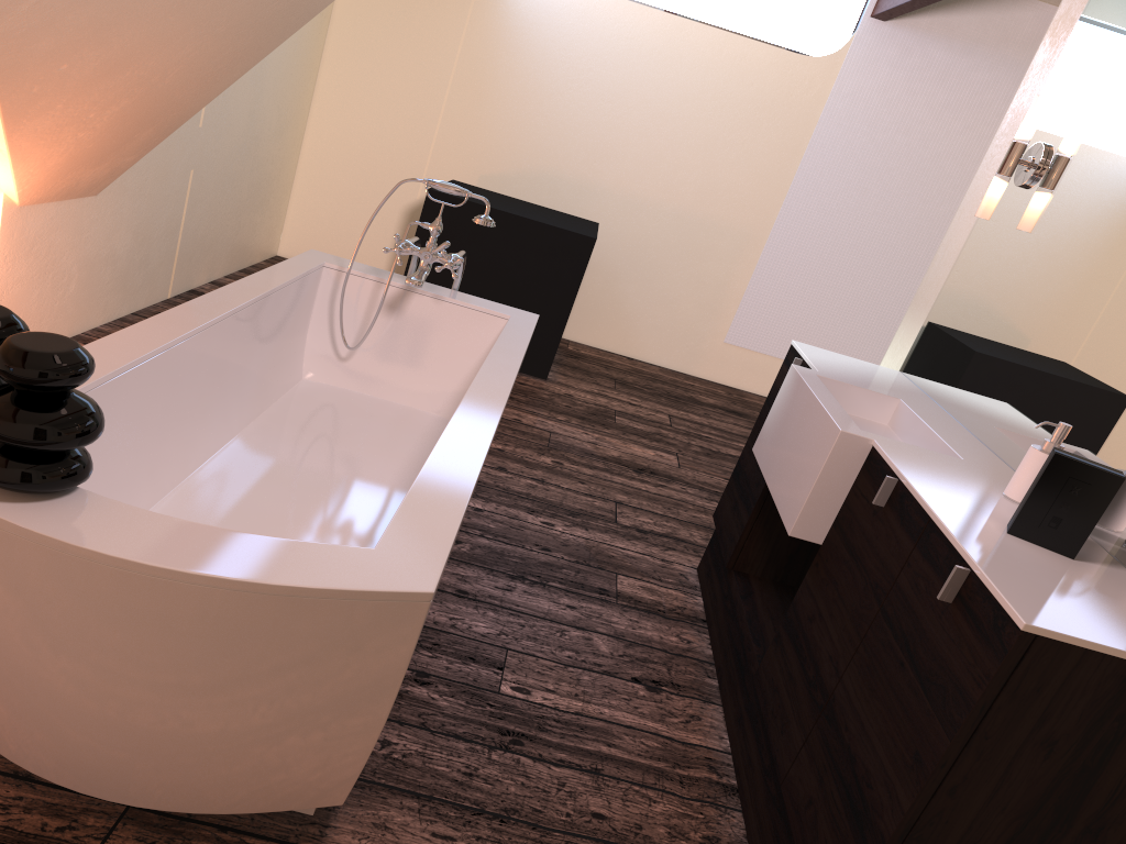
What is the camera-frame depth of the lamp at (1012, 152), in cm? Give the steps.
Opposite edges: (1040, 96), (977, 217)
Real size parallel to the image plane ≈ 37.0 cm
Size in the image = √((1040 − 977)² + (217 − 96)²) = 136 px
Focal length ≈ 970 px
Depth = focal length × real size / size in the image = 970 × 37.0 / 136 = 263.9 cm
